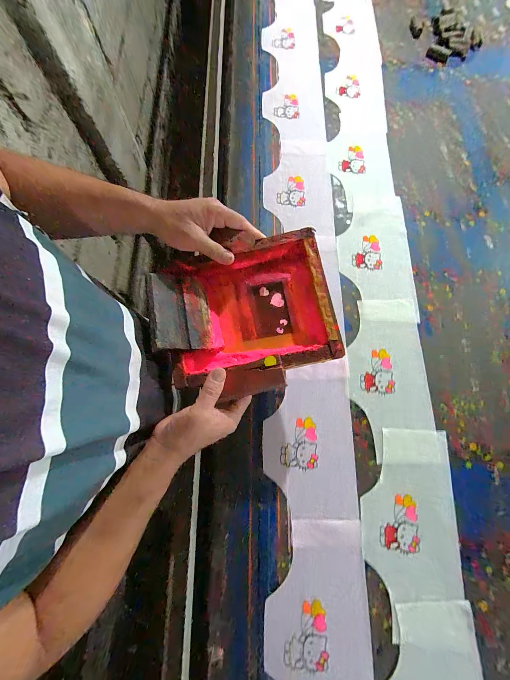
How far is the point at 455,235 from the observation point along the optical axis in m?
0.579

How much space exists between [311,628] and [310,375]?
0.378 m

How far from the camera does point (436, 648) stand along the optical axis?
1.262ft

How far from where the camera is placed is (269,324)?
0.422 meters

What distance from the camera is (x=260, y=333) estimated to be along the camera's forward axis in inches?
16.49

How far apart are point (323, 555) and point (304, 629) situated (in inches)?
3.93

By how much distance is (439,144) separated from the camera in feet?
2.063

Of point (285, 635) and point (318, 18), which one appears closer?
point (285, 635)

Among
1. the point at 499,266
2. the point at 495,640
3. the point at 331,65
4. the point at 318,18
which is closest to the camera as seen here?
the point at 495,640

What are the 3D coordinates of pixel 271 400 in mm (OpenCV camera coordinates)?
(29, 109, 473)

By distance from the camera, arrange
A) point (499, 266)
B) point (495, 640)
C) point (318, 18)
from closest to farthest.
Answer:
point (495, 640) < point (499, 266) < point (318, 18)

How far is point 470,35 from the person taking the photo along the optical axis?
76.0 centimetres

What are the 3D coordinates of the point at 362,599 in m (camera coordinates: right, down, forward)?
(0.166, 0.400, 0.405)

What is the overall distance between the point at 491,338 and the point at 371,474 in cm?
36.5

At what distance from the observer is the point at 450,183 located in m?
0.614

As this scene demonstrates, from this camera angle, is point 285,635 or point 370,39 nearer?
point 285,635

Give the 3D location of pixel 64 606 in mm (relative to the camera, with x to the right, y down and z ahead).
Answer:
(-204, 285, 281)

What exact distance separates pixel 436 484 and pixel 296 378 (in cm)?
28.7

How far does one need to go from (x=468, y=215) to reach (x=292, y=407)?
23.15 inches

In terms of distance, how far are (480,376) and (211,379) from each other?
522 millimetres

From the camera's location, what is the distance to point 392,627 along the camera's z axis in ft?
1.287

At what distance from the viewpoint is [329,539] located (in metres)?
0.426

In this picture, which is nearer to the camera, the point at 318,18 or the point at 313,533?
the point at 313,533
